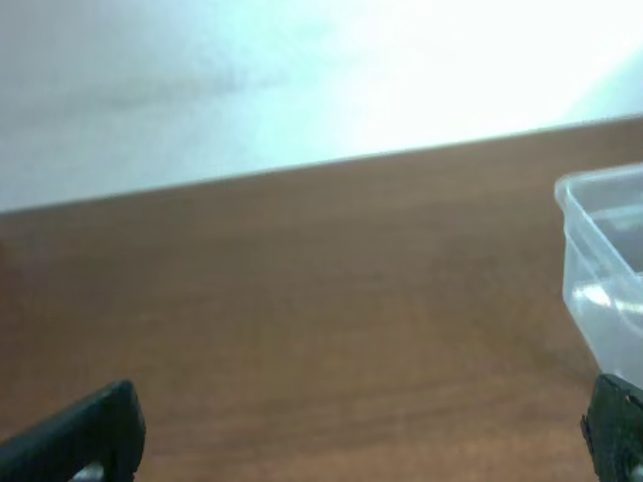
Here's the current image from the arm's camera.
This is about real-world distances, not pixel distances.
Query: Tell me the distance between the point at (318,423) and the point at (527,284).
Result: Just about 203 mm.
Query: Measure how far the point at (47,352) and the point at (247,12) are from each other.
Result: Roughly 410 mm.
Query: Give me the depth of the point at (527,284).
Result: It's roughly 369 mm from the lens.
Query: Who's closer to the camera, the point at (318,423) or the point at (155,4)?
Result: Should be the point at (318,423).
Query: How far back from the lens is the point at (247,12)?
Result: It's roughly 540 mm from the lens.
